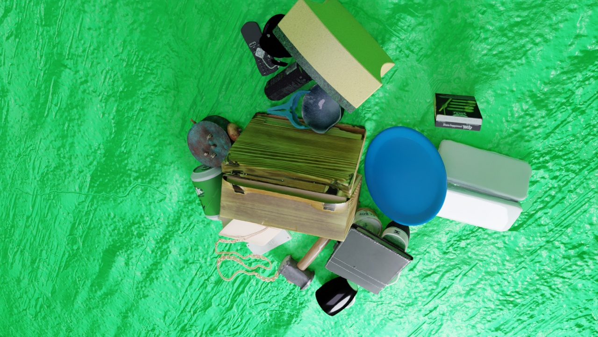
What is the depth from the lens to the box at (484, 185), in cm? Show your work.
Edges: (438, 150), (531, 173)
Actual size across the line of sight ≈ 21.1 cm
Size in pixels = √((531 - 438)² + (173 - 150)²) = 96 px
Focal length ≈ 430 px
Distance = focal length × actual size / size in pixels = 430 × 21.1 / 96 = 94.5 cm
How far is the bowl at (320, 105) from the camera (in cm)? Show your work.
Edges: (304, 95), (335, 124)
Actual size across the line of sight ≈ 9.6 cm
Size in pixels = √((335 - 304)² + (124 - 95)²) = 42 px
Distance = focal length × actual size / size in pixels = 430 × 9.6 / 42 = 98.3 cm
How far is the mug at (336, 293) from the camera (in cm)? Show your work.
Edges: (323, 310), (356, 290)
Actual size across the line of sight ≈ 10.9 cm
Size in pixels = √((356 - 323)² + (310 - 290)²) = 39 px
Distance = focal length × actual size / size in pixels = 430 × 10.9 / 39 = 120.2 cm
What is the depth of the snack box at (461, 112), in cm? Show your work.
Edges: (434, 113), (481, 113)
Actual size across the line of sight ≈ 9.3 cm
Size in pixels = 481 - 434 = 47 px
Distance = focal length × actual size / size in pixels = 430 × 9.3 / 47 = 85.1 cm
